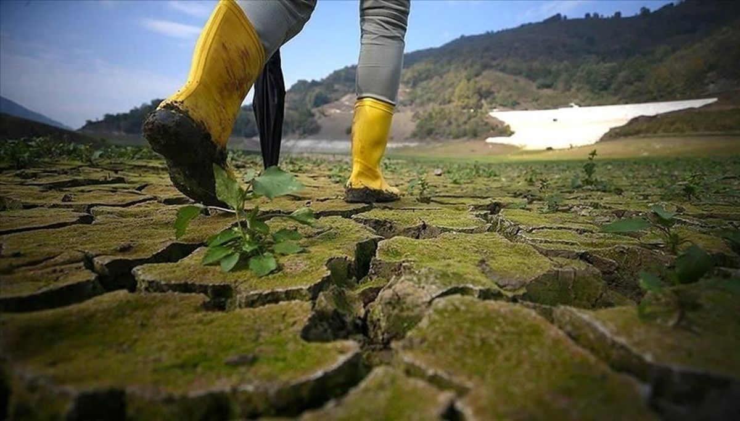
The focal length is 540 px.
Looking at the black fabric, how wide is it?
Answer:
Width-wise, the black fabric comes in at 0.09 m.
Distance between the black fabric seen at (270, 109) and the dry soil chunk seen at (285, 283) please
Answer:
Taking depth into account, the black fabric seen at (270, 109) and the dry soil chunk seen at (285, 283) are 0.92 m apart.
Is the dry soil chunk seen at (285, 283) or is the black fabric the farther one from the camera?
Answer:
Between the dry soil chunk seen at (285, 283) and the black fabric, the more distant from the lens is the black fabric.
